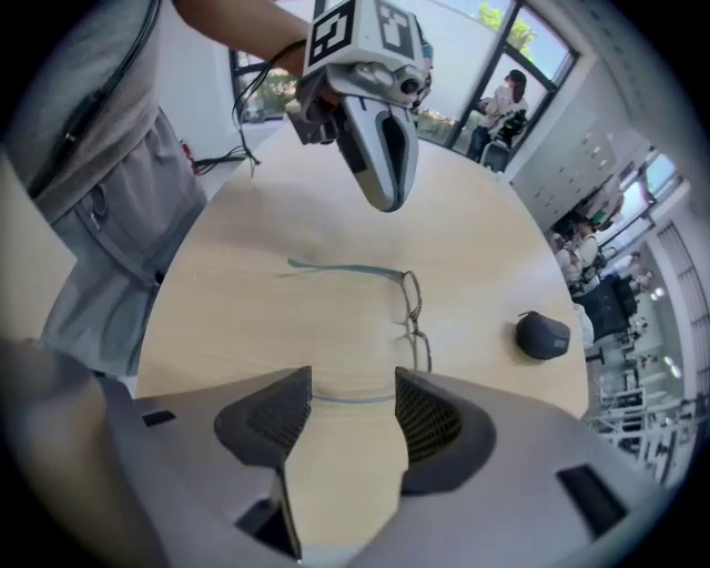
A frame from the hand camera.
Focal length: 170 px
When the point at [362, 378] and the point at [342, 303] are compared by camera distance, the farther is the point at [342, 303].
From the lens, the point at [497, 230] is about 13.3 in away.
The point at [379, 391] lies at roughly 6.4 in from the camera.
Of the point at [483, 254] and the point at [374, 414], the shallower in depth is the point at [374, 414].
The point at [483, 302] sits 9.2 in from the camera.
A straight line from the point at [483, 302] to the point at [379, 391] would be 8.4 in long.
